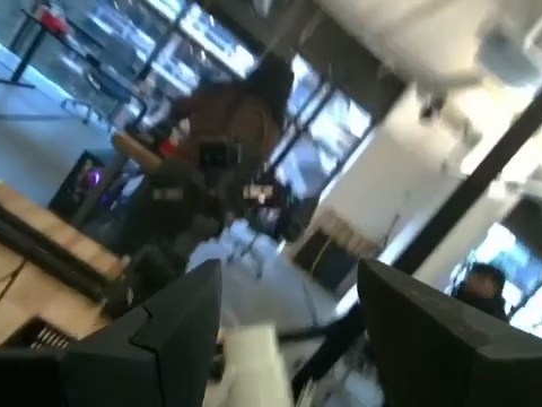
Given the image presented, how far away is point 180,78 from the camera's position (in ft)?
14.656

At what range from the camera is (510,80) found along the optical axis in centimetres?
270.5

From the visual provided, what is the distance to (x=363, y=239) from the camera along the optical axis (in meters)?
4.791

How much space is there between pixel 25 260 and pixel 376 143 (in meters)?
4.539

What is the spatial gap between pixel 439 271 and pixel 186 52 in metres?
4.018

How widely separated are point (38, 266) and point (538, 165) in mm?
4268

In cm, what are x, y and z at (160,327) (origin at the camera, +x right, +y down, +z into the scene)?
(-2.0, 2.2, 6.4)

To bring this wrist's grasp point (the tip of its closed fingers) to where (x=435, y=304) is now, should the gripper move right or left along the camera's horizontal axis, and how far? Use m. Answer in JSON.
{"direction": "right", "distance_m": 0.027}

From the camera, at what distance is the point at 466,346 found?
0.061 metres

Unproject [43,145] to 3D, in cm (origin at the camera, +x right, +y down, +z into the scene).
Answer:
(-196.8, -50.3, 309.1)

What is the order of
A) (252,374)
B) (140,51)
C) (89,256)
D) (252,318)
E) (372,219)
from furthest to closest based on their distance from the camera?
(372,219) > (140,51) > (252,318) > (89,256) > (252,374)

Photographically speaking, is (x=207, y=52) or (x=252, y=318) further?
(x=207, y=52)

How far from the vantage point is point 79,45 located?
12.925ft

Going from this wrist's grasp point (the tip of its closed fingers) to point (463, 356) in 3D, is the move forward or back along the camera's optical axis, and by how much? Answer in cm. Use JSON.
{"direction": "back", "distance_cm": 4.8}

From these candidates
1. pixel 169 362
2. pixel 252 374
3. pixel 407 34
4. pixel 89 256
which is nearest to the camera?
pixel 169 362

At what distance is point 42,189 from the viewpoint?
249.4 cm

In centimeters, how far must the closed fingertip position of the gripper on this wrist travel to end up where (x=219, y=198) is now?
39.8

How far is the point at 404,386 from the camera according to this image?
8.1 centimetres

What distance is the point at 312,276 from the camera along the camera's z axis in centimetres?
491.7

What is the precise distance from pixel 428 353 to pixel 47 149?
11.785 feet

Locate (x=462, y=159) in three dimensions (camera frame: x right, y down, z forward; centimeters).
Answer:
(240.3, -54.6, 464.8)

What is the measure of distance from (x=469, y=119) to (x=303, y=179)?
7.021 ft

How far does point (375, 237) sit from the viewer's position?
15.765 feet

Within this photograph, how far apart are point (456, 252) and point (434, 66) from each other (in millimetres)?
2147

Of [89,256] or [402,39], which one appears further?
[402,39]

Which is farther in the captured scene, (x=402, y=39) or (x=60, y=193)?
(x=402, y=39)

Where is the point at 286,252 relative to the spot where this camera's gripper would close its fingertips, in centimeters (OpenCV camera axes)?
(19.3, 64.1, 482.2)
